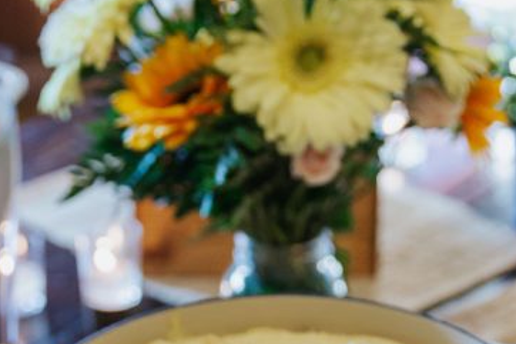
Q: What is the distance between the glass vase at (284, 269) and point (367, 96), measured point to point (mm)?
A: They're about 151 millimeters apart.
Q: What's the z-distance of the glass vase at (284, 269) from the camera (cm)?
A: It's 109.7 centimeters away.
